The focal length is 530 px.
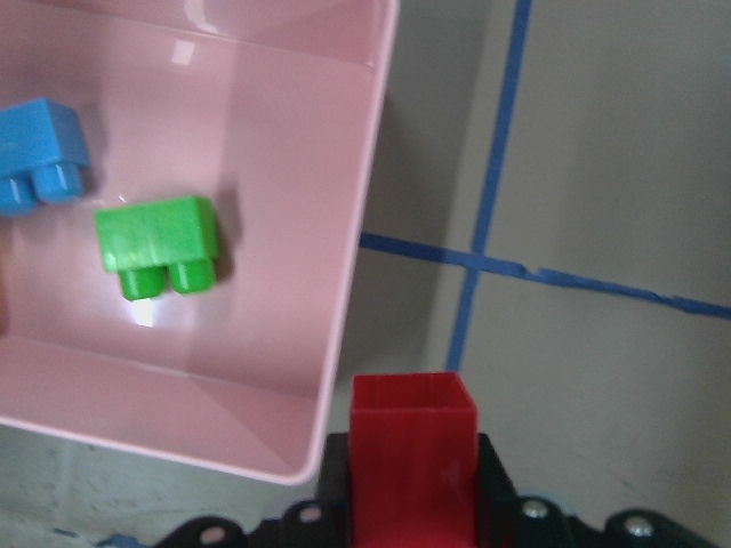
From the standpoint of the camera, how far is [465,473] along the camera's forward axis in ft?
0.450

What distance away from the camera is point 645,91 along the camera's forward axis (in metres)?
0.335

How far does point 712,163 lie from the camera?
1.105 feet

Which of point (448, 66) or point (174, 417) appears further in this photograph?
point (448, 66)

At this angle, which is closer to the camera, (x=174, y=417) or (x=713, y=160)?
(x=174, y=417)

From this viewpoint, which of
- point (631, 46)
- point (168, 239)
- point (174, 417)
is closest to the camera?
point (174, 417)

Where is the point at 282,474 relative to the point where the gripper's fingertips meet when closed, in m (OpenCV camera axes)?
(-0.054, 0.037, 0.093)

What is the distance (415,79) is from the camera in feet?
1.111

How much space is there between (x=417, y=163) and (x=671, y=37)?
17.9 centimetres

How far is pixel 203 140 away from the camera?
1.123ft

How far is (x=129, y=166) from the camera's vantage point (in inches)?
13.57

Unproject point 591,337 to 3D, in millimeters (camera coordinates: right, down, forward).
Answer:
(143, 44, 346)

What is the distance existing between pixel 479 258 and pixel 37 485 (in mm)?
341

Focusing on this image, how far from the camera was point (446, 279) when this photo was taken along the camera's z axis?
346 millimetres

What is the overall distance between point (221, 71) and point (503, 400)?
0.283 metres

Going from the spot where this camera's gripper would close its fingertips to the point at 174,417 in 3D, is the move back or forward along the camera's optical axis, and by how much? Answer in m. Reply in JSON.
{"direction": "forward", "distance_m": 0.130}

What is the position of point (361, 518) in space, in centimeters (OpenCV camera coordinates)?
(-0.3, 6.5, 13.8)

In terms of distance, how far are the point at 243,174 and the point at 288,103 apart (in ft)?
0.177

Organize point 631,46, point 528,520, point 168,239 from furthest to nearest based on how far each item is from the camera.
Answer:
point 631,46
point 168,239
point 528,520

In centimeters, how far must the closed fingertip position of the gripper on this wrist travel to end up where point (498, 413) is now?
20.8

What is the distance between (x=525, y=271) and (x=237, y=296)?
0.623 ft

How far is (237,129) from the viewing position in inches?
13.44

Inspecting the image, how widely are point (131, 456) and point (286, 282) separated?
6.34 inches

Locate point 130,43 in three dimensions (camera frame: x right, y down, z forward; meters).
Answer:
(-0.156, -0.146, 0.340)

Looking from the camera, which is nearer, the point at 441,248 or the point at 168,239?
the point at 168,239

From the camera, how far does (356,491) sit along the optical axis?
0.138 metres

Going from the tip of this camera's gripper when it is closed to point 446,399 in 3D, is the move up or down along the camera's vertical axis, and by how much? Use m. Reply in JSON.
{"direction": "up", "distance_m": 0.021}
